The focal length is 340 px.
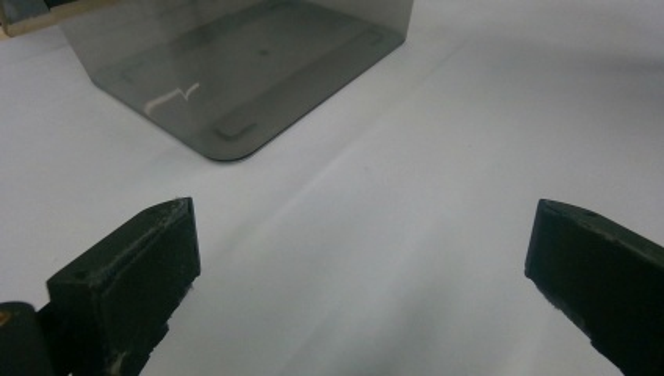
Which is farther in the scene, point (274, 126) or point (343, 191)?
point (274, 126)

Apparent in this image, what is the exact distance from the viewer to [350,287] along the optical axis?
0.515 feet

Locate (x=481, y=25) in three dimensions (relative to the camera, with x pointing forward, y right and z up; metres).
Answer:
(0.340, 0.150, 0.164)

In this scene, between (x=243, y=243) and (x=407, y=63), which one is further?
(x=407, y=63)

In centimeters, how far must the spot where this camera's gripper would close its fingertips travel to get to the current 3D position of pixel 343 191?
8.0

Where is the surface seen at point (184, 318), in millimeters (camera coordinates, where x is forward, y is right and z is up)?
(145, -64, -56)

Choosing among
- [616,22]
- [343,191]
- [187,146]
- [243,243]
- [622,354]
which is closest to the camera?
[622,354]

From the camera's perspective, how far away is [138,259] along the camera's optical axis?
0.216 ft

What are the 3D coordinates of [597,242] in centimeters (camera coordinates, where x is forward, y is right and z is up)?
(6.6, 5.2, -1.0)

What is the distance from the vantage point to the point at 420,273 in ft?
0.53

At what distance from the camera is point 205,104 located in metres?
0.20

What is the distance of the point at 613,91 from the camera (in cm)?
26.9

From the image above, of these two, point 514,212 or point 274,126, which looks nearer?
point 514,212

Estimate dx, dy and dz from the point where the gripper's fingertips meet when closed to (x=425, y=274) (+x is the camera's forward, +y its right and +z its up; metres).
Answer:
(0.049, 0.035, -0.034)

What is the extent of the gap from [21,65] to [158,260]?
1.018ft

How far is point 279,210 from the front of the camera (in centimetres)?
18.4

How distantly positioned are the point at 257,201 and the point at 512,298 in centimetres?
13.6

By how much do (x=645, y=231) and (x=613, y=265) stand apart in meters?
0.17

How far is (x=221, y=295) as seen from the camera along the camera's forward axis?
0.500ft

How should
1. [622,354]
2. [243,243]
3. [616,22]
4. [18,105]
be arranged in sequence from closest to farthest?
[622,354] → [243,243] → [18,105] → [616,22]

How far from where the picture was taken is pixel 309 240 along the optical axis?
6.79 inches

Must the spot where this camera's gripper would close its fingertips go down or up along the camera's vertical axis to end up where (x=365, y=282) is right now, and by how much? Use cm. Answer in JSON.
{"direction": "down", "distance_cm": 3.7}

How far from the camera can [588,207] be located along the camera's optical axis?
0.629 ft

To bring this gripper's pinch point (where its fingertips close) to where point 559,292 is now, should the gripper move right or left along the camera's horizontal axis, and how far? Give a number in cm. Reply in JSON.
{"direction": "right", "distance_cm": 4.0}

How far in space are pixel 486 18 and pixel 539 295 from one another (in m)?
0.31

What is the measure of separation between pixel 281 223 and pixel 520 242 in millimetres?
125

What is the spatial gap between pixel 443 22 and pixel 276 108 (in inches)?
8.48
